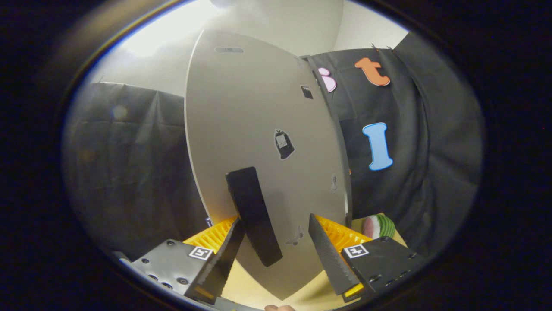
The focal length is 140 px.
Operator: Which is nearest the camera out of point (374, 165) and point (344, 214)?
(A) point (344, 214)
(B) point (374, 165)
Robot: A
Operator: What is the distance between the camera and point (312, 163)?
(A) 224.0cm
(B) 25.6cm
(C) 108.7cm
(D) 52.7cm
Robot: B
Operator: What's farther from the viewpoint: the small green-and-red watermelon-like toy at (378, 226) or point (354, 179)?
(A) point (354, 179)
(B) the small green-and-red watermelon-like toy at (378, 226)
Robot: A
